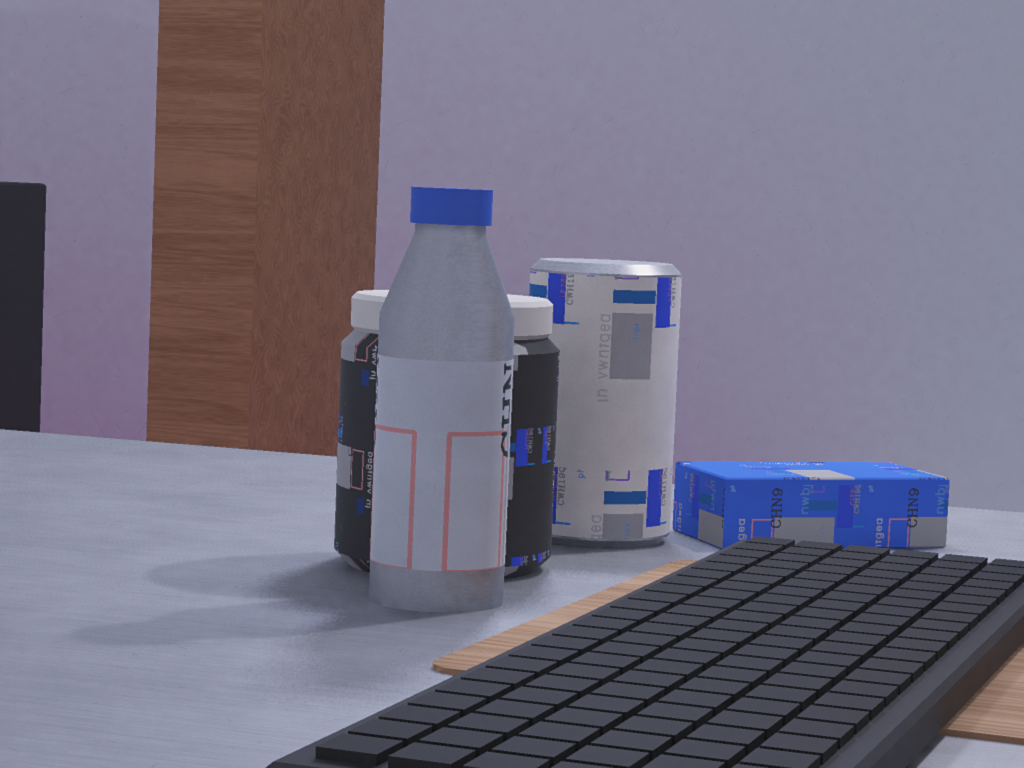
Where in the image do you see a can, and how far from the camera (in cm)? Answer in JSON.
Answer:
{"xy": [612, 398], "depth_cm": 104.7}

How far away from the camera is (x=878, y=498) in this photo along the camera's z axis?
1.089 metres

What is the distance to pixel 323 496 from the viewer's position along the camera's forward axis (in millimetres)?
1188

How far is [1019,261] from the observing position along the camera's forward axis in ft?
18.962

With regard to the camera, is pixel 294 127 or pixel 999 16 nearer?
pixel 294 127

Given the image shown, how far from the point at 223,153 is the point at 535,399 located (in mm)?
1731

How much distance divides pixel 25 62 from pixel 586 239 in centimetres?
127.2

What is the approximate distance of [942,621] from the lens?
802 millimetres

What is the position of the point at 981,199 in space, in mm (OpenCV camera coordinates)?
(1084, -426, 5691)

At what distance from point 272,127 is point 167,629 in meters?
1.871

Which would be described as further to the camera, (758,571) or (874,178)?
(874,178)

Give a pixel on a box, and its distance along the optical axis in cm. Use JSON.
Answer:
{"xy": [811, 503], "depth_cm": 107.9}

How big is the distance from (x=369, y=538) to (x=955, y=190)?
4830 millimetres

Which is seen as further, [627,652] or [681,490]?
[681,490]

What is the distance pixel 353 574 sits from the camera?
962 mm

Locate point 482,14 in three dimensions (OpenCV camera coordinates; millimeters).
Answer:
(-58, -730, 4872)

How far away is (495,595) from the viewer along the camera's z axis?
0.900 m

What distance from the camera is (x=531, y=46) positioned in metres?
4.945

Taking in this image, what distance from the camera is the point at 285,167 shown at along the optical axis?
2.703 m
